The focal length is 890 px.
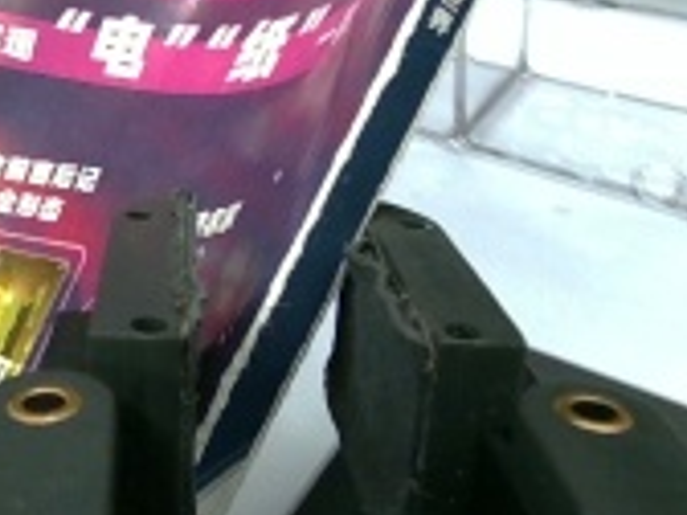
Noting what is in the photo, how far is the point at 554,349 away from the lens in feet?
0.795

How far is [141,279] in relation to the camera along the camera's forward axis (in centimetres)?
8.5

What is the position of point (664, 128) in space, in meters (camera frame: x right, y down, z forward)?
(0.099, -0.041, 0.300)

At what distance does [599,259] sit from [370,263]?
18.5 centimetres

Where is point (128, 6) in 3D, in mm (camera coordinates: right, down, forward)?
(-37, -44, 150)

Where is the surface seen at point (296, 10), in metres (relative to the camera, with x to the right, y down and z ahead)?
(-0.009, -0.044, 0.157)

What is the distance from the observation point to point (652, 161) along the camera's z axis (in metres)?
0.289

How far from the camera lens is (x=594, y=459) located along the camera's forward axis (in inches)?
2.69

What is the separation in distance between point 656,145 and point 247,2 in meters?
0.178

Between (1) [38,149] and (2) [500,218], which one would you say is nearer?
(1) [38,149]

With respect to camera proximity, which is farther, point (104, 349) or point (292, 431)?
point (292, 431)

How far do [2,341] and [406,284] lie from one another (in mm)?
101

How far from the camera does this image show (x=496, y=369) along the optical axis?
0.251 ft

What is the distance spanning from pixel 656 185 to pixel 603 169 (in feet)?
0.052

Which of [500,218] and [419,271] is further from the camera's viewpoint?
[500,218]

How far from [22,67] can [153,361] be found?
3.76 inches

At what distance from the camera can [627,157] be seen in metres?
0.291

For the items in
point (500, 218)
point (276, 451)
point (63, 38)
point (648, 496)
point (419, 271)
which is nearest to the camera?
point (648, 496)

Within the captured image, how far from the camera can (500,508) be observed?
7.6 centimetres

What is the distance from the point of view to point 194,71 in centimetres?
15.5

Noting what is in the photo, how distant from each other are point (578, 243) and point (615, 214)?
16mm

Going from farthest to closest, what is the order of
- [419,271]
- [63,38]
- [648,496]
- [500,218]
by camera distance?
[500,218]
[63,38]
[419,271]
[648,496]

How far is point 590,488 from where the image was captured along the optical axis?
65mm
